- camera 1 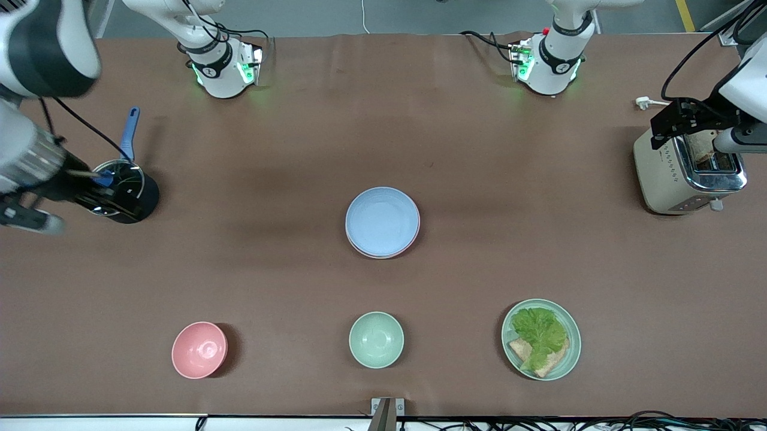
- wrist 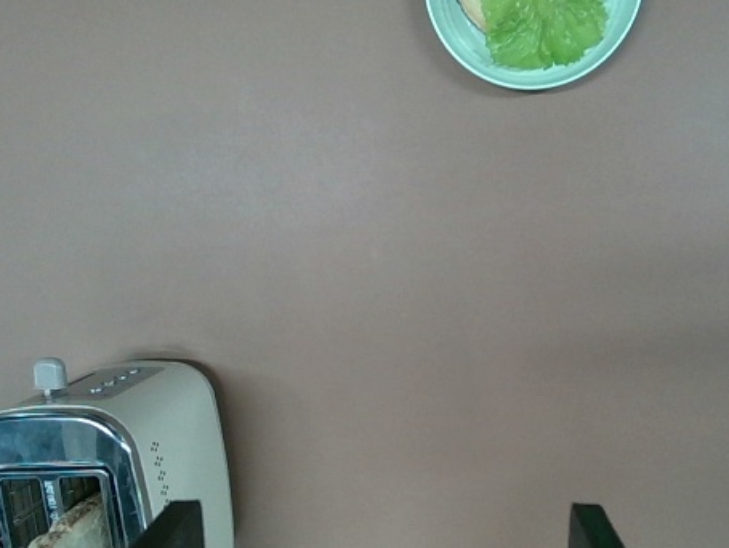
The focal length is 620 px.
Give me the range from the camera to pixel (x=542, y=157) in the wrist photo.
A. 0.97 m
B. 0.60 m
B
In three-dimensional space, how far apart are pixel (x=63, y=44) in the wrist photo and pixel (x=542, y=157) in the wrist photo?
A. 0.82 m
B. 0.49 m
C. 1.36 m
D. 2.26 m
B
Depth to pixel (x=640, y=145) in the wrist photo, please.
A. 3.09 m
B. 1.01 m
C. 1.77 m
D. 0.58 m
D
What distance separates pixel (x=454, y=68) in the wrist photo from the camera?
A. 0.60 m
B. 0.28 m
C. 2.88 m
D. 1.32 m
A
